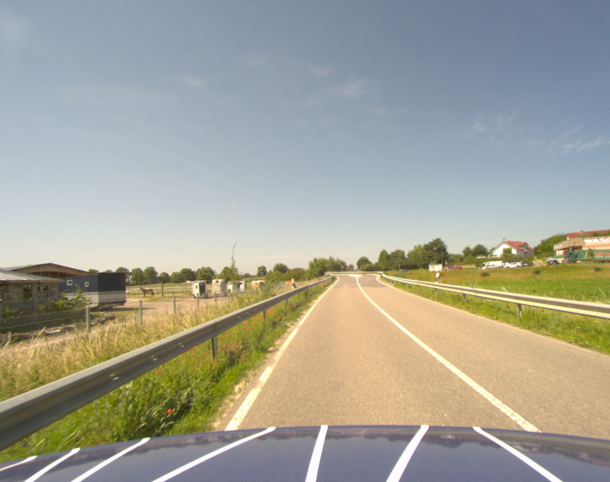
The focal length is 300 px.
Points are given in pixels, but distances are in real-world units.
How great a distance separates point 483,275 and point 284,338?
73155 millimetres

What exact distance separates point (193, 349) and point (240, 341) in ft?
8.90

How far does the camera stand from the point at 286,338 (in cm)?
757

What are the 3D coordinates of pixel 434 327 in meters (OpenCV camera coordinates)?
(3.85, 2.53, 8.31)

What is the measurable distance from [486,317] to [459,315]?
1.07 m

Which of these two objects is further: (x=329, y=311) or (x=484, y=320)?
(x=329, y=311)

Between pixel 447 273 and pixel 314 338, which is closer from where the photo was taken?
pixel 314 338

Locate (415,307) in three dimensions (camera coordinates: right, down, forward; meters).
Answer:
(4.94, 2.94, 12.58)

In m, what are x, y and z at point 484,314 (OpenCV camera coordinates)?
(6.22, 2.51, 9.61)

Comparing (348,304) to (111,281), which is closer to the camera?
(348,304)

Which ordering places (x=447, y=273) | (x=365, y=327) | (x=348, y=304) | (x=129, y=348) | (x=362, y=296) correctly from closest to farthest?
(x=129, y=348)
(x=365, y=327)
(x=348, y=304)
(x=362, y=296)
(x=447, y=273)

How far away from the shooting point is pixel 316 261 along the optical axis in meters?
57.3

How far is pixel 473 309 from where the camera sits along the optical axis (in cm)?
1103

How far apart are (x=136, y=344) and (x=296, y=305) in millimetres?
6687

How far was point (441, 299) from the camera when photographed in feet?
46.3

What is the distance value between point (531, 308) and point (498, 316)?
4.85 feet

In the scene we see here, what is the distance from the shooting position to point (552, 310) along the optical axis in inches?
266

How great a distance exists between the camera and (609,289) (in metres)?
28.5

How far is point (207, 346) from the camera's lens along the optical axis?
4.98 meters

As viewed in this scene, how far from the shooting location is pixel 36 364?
5723mm

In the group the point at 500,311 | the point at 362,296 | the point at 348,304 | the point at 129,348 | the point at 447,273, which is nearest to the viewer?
the point at 129,348

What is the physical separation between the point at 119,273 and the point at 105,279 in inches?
51.8

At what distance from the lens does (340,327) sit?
878 centimetres
